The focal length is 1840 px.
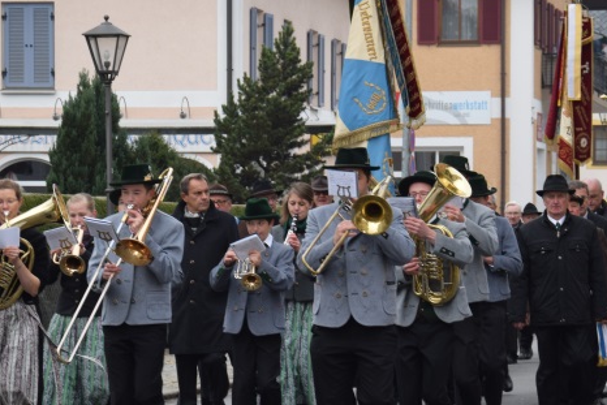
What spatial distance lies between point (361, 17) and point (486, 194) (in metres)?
3.46

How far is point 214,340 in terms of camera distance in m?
14.0

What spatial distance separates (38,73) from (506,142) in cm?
1906

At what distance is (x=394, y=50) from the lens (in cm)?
1657

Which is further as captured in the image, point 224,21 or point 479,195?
point 224,21

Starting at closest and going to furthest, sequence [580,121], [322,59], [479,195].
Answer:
[479,195]
[580,121]
[322,59]

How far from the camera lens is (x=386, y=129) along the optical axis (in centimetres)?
1616

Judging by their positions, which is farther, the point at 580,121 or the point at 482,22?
the point at 482,22

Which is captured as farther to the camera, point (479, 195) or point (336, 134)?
point (336, 134)

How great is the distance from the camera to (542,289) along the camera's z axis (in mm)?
14019

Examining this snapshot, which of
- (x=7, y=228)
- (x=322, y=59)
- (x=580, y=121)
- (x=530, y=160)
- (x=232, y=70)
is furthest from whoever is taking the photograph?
(x=530, y=160)

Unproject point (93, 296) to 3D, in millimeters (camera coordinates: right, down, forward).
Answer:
(-1483, 661, 12991)

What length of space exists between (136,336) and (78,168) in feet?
53.2

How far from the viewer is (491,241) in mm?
11891

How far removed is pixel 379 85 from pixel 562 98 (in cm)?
1131

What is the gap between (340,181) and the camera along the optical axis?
10143 millimetres

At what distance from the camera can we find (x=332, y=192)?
399 inches

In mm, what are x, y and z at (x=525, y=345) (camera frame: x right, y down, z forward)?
(2815, 1816, 23287)

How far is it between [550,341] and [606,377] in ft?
7.43

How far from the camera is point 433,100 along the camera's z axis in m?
49.6

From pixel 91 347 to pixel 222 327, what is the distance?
62.0 inches

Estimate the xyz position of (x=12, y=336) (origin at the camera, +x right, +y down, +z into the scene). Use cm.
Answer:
(-184, 85, 1165)

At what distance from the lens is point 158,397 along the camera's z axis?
1071 cm
